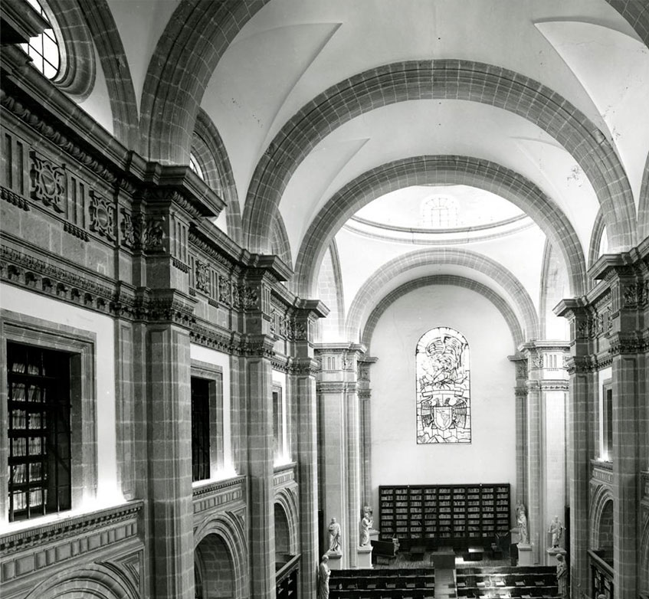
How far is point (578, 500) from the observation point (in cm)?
2073

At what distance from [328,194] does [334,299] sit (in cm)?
965

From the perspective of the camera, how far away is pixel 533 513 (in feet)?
101

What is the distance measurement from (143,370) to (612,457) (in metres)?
11.7

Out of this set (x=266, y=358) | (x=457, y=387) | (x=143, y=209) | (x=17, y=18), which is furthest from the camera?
(x=457, y=387)

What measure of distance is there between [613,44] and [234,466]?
1036 cm

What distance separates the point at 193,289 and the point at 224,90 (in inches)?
144

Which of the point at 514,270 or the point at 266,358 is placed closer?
the point at 266,358

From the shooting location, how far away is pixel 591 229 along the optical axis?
810 inches

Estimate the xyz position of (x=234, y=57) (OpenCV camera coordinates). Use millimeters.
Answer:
(-1530, -4126, 14109)

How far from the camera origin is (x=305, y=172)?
65.2 feet

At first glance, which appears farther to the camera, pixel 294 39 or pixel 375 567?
pixel 375 567

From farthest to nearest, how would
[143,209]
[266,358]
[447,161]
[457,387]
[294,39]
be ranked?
[457,387] > [447,161] > [266,358] > [294,39] > [143,209]

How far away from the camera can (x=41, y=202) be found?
8750 mm

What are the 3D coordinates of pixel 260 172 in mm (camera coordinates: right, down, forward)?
(-1320, -2601, 16953)

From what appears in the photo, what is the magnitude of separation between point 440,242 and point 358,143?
12.7m

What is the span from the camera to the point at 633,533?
1580 centimetres

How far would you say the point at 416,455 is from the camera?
36.9 m

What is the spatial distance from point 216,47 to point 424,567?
2435cm

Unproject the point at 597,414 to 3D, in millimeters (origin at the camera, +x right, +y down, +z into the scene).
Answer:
(6754, 2855, 20469)

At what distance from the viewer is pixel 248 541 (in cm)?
1664

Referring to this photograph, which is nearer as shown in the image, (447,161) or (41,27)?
(41,27)

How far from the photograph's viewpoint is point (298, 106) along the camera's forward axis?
16.9 metres
